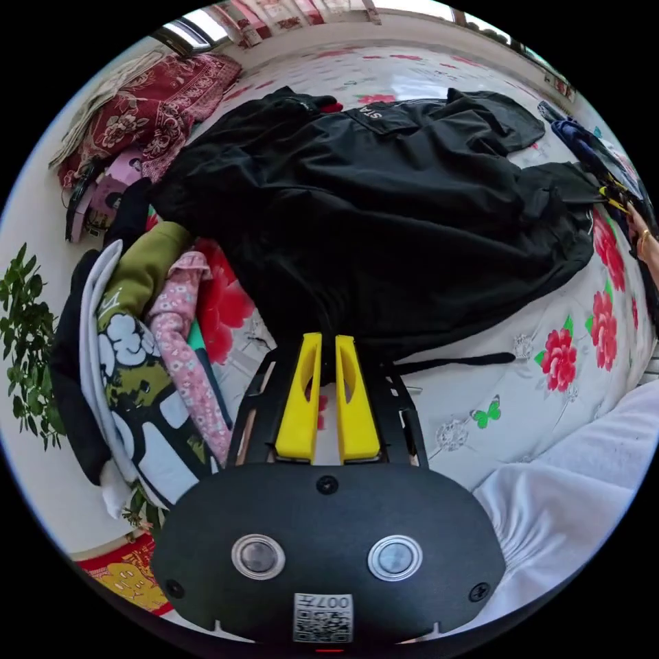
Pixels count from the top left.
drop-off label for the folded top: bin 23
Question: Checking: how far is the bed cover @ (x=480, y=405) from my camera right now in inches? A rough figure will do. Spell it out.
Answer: Six inches.

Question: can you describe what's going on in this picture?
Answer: a gripper with yellow fingertips is reaching toward a dark garment spread out on a white surface with a floral print. more clothes and fabric are piled along the left and right sides, and there's a leafy green plant at the far left. a hand is partly visible at the right edge.

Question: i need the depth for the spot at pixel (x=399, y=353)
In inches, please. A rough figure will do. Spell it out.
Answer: Seven inches.

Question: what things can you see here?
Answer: i can see a black garment, piles of folded clothes, a floral cover, a green plant, a person's hand and a gripper with yellow tips.

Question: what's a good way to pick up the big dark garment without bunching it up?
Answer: pinch an edge and lift slowly

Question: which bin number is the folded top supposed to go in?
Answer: it should go in bin 23.

